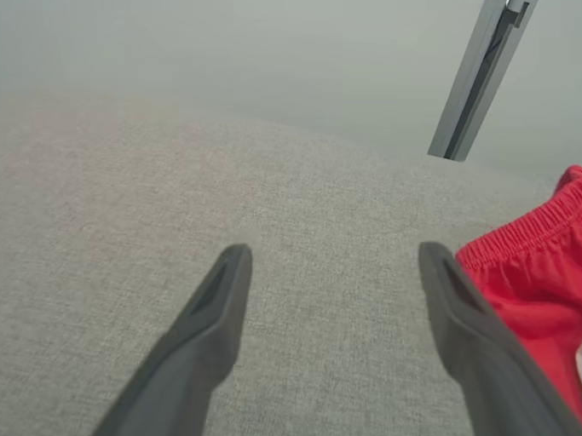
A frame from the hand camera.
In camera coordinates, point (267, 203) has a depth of 291 mm.
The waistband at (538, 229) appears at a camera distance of 214 mm.
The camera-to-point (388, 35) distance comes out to 622 mm.
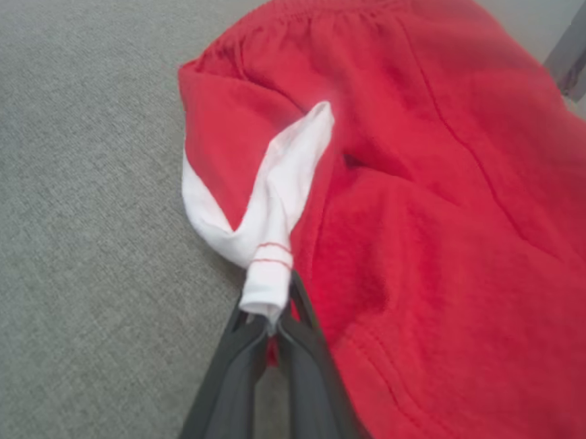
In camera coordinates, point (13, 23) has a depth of 241 mm.
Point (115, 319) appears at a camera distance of 114 mm.
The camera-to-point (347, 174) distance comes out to 136 mm.
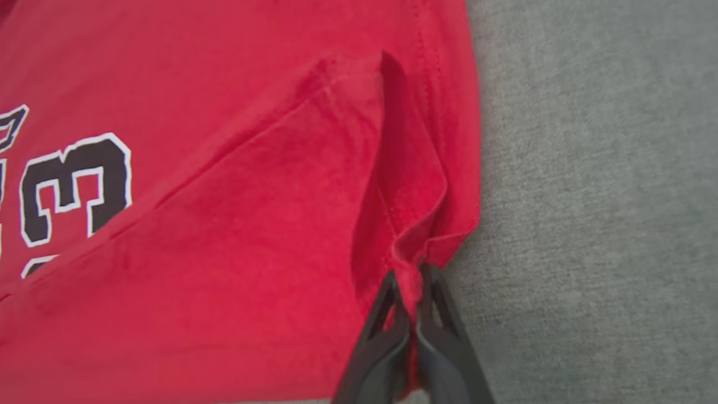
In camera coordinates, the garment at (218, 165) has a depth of 135 mm.
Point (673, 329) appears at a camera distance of 82 mm.
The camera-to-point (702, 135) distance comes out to 88 mm.
